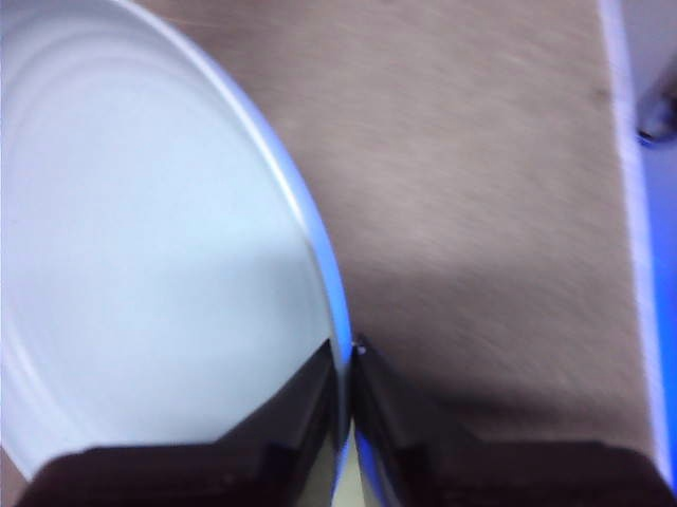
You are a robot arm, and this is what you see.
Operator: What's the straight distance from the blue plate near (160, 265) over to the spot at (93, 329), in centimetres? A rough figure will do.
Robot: About 5 cm.
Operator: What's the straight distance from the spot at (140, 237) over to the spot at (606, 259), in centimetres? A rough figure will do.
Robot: About 20 cm.
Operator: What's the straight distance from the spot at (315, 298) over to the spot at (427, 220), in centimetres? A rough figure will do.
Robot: About 15 cm.
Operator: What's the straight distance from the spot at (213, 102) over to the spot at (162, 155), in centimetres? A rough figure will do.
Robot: About 3 cm.
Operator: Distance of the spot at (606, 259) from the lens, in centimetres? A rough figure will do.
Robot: About 22 cm.
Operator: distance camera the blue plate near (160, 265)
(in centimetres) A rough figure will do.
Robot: About 16 cm.
